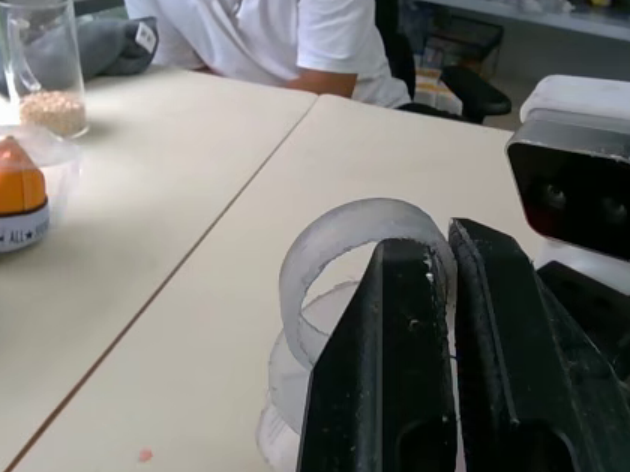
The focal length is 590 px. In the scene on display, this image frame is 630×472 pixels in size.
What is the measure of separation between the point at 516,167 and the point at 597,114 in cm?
2.6

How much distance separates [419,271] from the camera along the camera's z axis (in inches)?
3.09

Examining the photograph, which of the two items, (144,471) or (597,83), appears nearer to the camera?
(597,83)

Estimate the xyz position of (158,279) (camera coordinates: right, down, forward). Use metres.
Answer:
(-0.103, 0.029, 0.412)

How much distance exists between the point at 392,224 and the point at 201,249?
0.360 meters

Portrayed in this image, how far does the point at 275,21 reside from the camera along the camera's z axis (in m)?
0.946

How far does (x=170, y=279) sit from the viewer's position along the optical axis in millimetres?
414

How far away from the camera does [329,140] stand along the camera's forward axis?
61.4 cm

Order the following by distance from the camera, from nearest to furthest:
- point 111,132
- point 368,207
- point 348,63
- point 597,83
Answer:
1. point 368,207
2. point 597,83
3. point 111,132
4. point 348,63

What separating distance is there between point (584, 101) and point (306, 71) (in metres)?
0.836

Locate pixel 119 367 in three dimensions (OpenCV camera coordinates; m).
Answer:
(-0.108, 0.073, 0.349)

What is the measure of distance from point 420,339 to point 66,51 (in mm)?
567

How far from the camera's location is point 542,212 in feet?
0.551

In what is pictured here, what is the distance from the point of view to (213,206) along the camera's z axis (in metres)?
0.492

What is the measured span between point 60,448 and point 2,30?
1.253 feet

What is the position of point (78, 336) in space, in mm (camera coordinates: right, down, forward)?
(-137, 58, 367)

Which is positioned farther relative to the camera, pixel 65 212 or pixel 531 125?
pixel 65 212

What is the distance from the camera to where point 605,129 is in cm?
14.2

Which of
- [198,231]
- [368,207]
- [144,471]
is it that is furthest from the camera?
[198,231]

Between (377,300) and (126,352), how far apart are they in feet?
1.024

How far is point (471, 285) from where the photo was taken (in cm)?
7.7

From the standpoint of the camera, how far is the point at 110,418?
0.321 metres

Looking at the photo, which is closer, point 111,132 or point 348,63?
point 111,132
